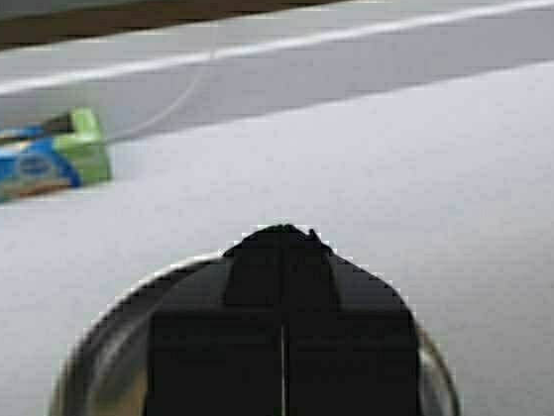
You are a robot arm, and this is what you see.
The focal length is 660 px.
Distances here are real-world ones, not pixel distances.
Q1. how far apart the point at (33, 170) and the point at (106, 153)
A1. ~7.4 cm.

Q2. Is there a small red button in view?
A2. No.

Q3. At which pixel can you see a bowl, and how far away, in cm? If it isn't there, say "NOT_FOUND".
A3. (92, 361), 50.4 cm

